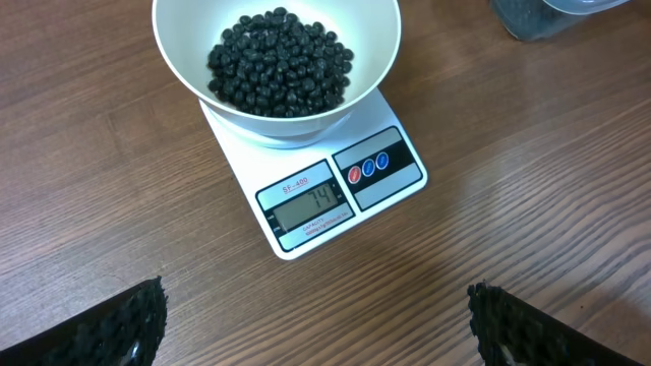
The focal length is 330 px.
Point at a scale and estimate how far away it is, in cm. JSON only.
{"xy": [321, 179], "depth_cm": 28.0}
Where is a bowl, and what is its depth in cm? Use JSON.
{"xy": [190, 20], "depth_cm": 25.1}
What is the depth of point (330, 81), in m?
0.270
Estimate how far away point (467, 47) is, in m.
0.364
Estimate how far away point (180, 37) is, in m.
0.237
